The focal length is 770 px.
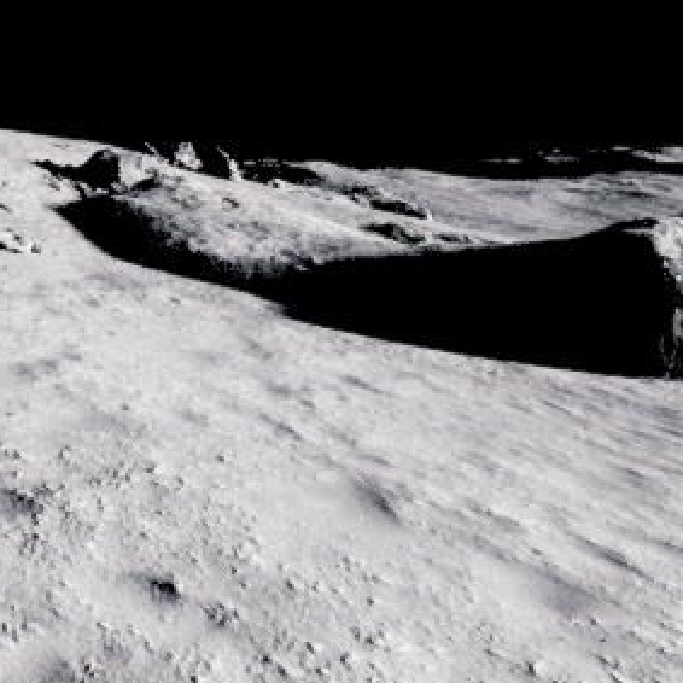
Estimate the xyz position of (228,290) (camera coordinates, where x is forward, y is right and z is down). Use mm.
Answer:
(23053, -3533, -1498)

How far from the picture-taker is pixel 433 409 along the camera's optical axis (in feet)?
40.3

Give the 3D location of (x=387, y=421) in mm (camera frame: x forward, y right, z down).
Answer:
(10462, 521, 1067)

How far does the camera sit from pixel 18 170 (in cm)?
3202

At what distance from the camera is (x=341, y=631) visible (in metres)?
4.44

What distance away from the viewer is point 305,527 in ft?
19.0

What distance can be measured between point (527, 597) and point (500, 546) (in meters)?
0.93

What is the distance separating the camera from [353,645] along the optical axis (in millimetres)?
4323

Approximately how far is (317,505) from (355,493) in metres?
0.67

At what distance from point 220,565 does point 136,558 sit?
545mm

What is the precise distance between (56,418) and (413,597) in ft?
12.1

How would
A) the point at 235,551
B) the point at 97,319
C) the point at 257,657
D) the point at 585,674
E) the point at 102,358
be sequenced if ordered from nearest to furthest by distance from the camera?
the point at 257,657, the point at 585,674, the point at 235,551, the point at 102,358, the point at 97,319

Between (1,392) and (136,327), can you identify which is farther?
(136,327)

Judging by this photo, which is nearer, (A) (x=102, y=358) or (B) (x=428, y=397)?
(A) (x=102, y=358)

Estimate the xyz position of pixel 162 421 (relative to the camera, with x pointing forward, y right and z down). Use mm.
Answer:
(7725, -1863, 829)

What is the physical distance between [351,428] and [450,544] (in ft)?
11.2

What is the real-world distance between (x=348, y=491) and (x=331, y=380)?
5.99 m

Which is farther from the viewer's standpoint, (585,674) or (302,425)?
(302,425)

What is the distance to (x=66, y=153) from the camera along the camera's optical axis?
4635cm

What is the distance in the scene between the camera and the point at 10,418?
6571mm

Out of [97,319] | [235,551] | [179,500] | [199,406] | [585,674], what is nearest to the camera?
[585,674]

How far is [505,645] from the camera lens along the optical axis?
15.7ft

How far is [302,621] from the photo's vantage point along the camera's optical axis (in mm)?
4434
